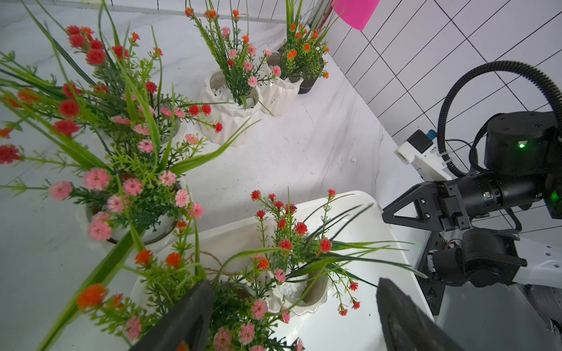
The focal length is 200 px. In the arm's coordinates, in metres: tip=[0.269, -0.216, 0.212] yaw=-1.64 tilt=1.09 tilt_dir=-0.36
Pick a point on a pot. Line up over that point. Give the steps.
Pot: at (229, 113)
Going straight down, the gripper lands at: (239, 295)
Error right in the image ~ -0.033 m
Error up in the image ~ 0.208 m
Image right, in the arm's axes = (cos(yaw), sin(yaw)) = (cos(-1.64), sin(-1.64)) = (-0.069, -0.998)
Image up, in the arm's axes = (-sin(yaw), cos(yaw)) = (0.998, -0.069)
Move = error right * image right + error up * image up = -0.033 * (-0.069, -0.998) + 0.208 * (0.998, -0.069) = (0.210, 0.019) m
Target = tip + move = (0.269, -0.216) + (0.210, 0.019) = (0.479, -0.197) m
Distance to move = sqrt(0.210**2 + 0.019**2) = 0.211 m
Lined up before the move (within 0.02 m)? 0.211 >= 0.02, so no
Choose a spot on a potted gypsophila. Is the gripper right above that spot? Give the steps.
Potted gypsophila: at (231, 87)
Going straight down, the gripper lands at: (239, 295)
Error right in the image ~ -0.039 m
Error up in the image ~ 0.237 m
Image right, in the arm's axes = (cos(yaw), sin(yaw)) = (cos(-1.64), sin(-1.64)) = (-0.069, -0.998)
Image up, in the arm's axes = (-sin(yaw), cos(yaw)) = (0.998, -0.069)
Move = error right * image right + error up * image up = -0.039 * (-0.069, -0.998) + 0.237 * (0.998, -0.069) = (0.239, 0.023) m
Target = tip + move = (0.269, -0.216) + (0.239, 0.023) = (0.508, -0.193) m
Distance to move = sqrt(0.239**2 + 0.023**2) = 0.240 m
Lined up (within 0.02 m)? 0.240 >= 0.02, so no
